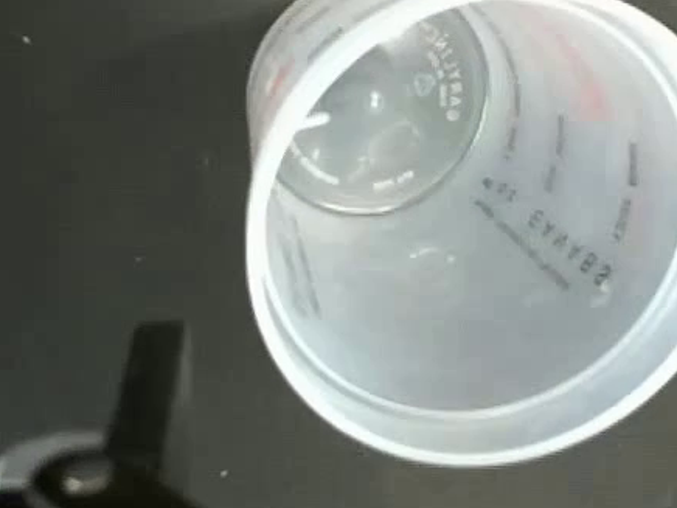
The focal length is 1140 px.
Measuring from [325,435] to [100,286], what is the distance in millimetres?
84

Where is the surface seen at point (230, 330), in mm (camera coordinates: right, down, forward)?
(-32, 22, 330)

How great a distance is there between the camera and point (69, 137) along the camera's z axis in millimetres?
300

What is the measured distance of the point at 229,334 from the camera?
1.083 ft

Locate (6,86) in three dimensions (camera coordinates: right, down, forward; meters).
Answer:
(-0.087, -0.044, 0.292)

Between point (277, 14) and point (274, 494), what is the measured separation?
147 mm

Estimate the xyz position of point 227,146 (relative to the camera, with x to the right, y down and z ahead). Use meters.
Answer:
(-0.031, -0.029, 0.309)

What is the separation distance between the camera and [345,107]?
31.2 centimetres

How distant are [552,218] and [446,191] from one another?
2.21 inches

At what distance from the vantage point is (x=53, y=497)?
0.111m

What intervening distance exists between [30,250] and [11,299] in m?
0.015

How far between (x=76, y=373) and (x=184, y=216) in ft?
0.185

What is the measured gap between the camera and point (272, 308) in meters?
0.207

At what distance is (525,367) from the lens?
227 mm

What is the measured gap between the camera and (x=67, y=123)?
0.299 meters

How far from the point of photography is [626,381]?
0.206 m

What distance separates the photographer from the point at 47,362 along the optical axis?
0.322m
